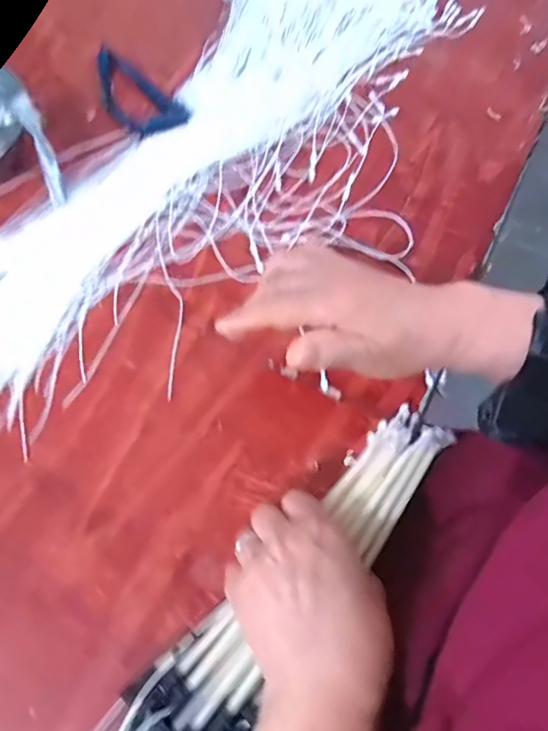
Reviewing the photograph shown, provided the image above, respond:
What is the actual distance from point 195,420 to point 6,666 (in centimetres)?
20.4

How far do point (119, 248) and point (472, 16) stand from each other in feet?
1.587

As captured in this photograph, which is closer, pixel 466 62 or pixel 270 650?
pixel 270 650

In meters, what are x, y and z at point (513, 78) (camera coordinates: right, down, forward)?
(0.249, -0.298, 0.509)

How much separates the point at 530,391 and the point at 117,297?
0.331 metres

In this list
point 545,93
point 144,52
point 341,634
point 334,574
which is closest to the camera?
point 341,634

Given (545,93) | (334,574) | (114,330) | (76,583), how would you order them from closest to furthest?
1. (334,574)
2. (76,583)
3. (114,330)
4. (545,93)

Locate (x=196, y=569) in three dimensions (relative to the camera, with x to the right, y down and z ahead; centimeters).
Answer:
(-5.4, 14.2, 34.2)

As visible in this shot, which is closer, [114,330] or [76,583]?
[76,583]

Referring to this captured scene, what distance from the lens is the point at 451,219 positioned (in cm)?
44.5

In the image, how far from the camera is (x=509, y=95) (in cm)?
50.4

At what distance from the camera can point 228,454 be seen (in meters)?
0.374

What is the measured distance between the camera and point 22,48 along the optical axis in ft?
1.972

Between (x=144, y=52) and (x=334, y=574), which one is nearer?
(x=334, y=574)

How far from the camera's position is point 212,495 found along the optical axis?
36.0cm

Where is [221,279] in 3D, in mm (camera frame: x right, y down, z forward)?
(-47, -76, 434)

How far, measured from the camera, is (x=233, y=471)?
14.47 inches

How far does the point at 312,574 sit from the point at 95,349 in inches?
10.40

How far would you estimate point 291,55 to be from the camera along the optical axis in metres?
0.540

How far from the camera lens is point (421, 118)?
50.6 cm

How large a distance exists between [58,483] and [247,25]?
52.8cm

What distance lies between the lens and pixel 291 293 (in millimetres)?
304

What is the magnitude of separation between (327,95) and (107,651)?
535 mm
